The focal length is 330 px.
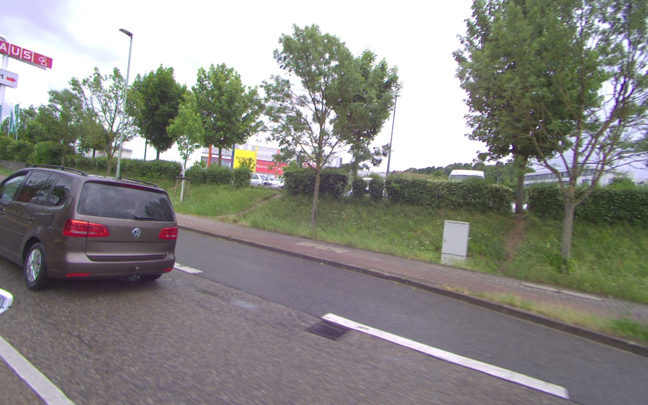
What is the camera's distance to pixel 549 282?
9175 millimetres

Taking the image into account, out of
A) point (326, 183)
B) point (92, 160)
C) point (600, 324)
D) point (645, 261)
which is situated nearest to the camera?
point (600, 324)

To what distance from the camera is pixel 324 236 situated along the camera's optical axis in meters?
13.2

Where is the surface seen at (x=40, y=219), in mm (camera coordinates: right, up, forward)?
(-3768, -97, 4406)

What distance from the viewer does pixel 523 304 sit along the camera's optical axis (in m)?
6.17

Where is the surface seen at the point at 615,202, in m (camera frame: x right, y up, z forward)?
(10.28, 0.31, 11.82)

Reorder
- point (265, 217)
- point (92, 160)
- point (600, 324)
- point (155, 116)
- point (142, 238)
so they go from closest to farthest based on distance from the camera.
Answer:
point (142, 238), point (600, 324), point (265, 217), point (155, 116), point (92, 160)

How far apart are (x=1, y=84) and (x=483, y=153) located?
10875 centimetres

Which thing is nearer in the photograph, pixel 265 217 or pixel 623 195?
pixel 623 195

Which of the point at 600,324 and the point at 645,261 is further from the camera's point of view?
the point at 645,261

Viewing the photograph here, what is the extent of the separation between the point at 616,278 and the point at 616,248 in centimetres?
274

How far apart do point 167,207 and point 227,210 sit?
13.9 m

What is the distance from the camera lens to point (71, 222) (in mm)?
3940

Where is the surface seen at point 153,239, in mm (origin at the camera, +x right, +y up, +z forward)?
(-2215, -343, 4275)

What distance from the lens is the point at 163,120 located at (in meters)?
27.0

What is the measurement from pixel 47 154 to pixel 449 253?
4048 cm

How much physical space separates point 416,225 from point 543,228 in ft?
15.2

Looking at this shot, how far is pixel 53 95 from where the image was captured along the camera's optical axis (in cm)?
2951

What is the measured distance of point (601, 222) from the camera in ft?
39.8

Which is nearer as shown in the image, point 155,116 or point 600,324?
point 600,324

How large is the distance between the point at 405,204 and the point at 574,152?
23.8 feet

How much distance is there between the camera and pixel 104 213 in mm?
3938

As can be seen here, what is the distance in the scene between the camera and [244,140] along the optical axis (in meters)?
25.0
